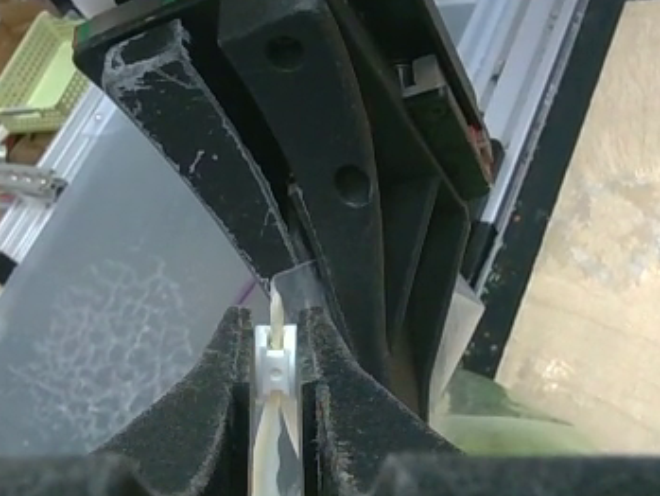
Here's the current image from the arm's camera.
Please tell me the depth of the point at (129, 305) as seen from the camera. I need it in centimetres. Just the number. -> 66.3
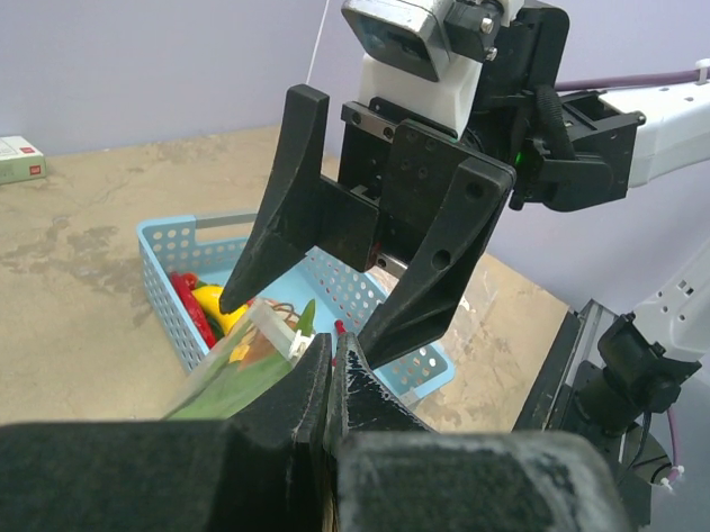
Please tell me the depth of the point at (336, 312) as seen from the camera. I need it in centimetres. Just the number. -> 55.8
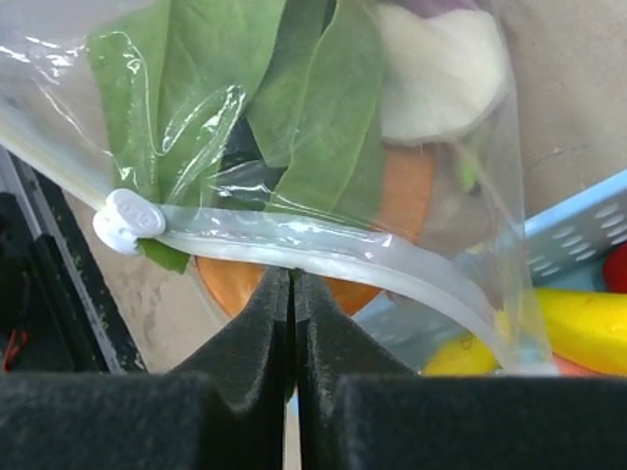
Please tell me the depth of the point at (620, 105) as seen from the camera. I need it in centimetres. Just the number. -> 25.7
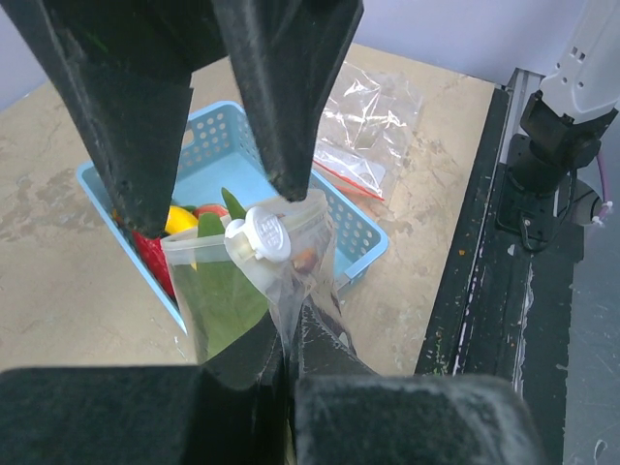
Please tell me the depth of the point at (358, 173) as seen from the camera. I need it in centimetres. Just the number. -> 52.4
